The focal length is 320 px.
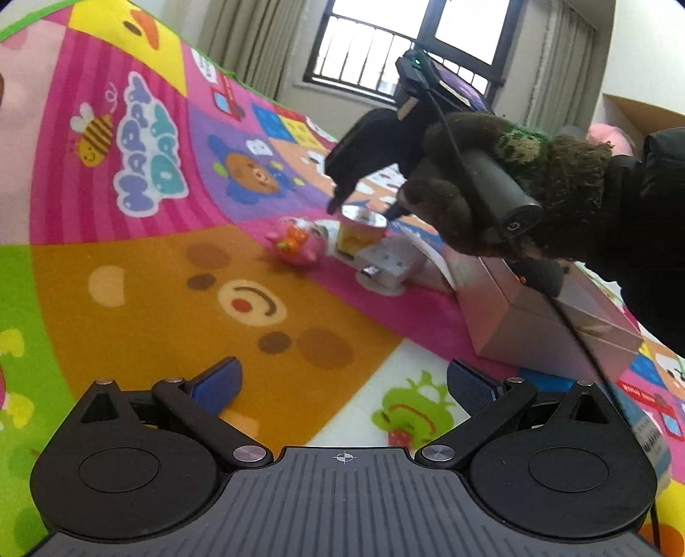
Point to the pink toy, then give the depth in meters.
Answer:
(295,244), 0.243 meters

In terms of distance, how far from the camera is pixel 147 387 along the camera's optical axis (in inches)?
4.96

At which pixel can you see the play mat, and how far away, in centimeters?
(149, 300), 17.0 centimeters

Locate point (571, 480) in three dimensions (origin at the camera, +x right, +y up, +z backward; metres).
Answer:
(0.046, -0.039, -0.043)

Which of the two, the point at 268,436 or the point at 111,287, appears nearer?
the point at 268,436

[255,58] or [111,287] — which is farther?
[255,58]

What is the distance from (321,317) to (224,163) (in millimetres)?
264

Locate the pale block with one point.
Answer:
[385,266]

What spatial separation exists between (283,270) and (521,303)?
184 mm

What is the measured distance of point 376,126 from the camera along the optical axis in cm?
23.8

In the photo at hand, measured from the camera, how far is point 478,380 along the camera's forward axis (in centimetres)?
10.7

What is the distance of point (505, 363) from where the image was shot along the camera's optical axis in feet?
0.752

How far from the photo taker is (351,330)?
8.59 inches

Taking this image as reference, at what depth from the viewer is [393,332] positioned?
0.752ft

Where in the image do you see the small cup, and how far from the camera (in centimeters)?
[357,236], 30.4 centimeters

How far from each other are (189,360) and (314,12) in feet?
7.150

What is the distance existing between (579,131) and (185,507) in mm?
2561

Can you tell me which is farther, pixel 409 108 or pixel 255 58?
pixel 255 58

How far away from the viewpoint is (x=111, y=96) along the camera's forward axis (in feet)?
0.582

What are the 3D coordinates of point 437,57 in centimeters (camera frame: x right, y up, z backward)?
(64.4, 155.0, -171.7)

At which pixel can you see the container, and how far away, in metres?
[548,317], 0.203 metres

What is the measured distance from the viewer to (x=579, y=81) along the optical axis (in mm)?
1607
